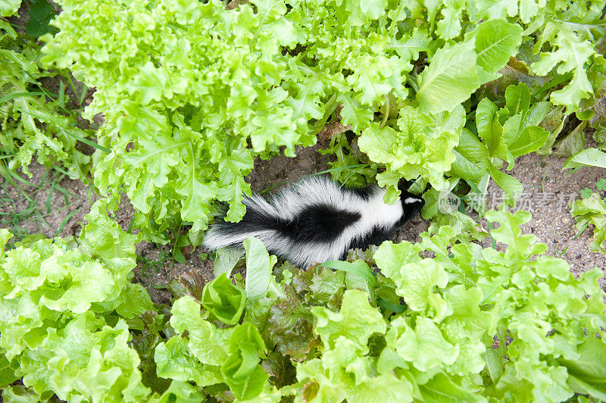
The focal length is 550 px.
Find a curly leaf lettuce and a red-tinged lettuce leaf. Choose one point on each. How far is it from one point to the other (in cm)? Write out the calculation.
Curly leaf lettuce: pixel (414, 146), depth ≈ 69.3 cm
Red-tinged lettuce leaf: pixel (292, 326), depth ≈ 63.8 cm
Difference across the image ≈ 26.4 cm
Depth difference = 69.3 − 63.8 = 5.5 cm
Distance = √(difference across the image² + depth difference²) = √(26.4² + 5.5²) = 27.0 cm
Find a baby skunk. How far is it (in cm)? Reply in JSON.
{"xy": [317, 220], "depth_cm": 79.6}
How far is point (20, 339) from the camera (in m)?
0.62
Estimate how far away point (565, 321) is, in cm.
57.6
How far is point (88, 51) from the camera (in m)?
0.57
